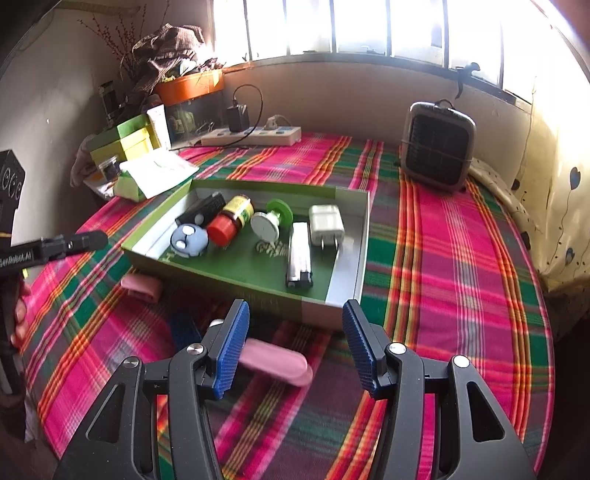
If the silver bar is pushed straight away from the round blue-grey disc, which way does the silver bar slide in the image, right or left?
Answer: right
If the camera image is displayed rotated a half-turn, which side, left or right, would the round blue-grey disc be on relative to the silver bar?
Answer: right
